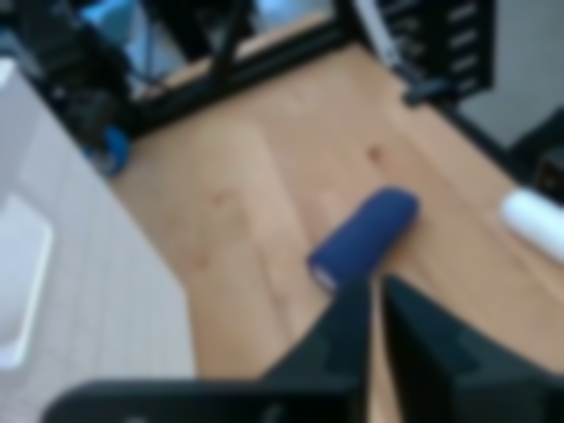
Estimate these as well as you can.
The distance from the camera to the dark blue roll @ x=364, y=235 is 30.8 cm.
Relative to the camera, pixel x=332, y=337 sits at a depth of 6.9 cm.
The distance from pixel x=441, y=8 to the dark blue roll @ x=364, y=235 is 46.3 cm.
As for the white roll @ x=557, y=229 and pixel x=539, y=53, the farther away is pixel x=539, y=53.
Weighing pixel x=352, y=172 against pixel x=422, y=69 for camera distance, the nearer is pixel x=352, y=172.
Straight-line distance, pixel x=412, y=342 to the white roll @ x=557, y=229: 24.7 cm.
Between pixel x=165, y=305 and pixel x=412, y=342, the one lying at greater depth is pixel x=165, y=305.
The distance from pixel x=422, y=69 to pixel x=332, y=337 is 67.0 cm.
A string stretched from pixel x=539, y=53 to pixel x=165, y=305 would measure 196.4 cm.
